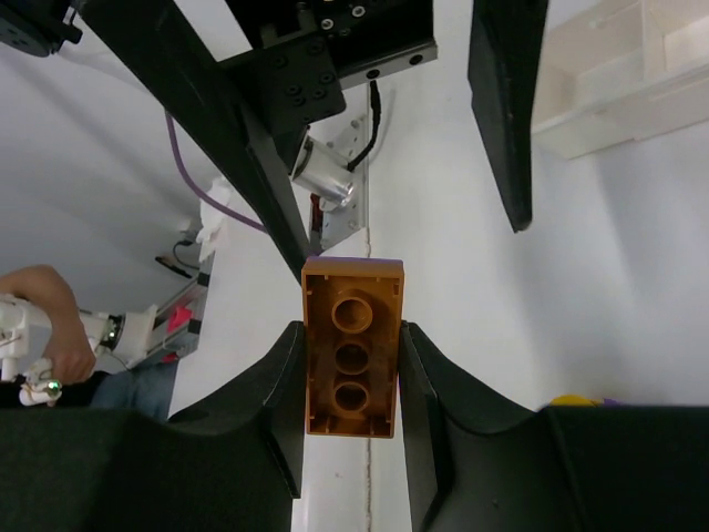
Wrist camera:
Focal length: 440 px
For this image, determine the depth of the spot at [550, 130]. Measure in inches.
Roughly 12.6 in from the viewpoint.
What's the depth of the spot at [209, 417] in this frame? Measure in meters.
The camera is 0.072 m from the spot at [209, 417].
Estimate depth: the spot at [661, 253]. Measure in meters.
That's 0.286 m.
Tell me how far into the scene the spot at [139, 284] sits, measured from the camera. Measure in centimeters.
169.8 cm from the camera.
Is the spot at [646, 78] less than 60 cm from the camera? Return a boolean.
True
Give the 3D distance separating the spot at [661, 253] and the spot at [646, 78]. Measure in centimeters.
roughly 11.8 cm
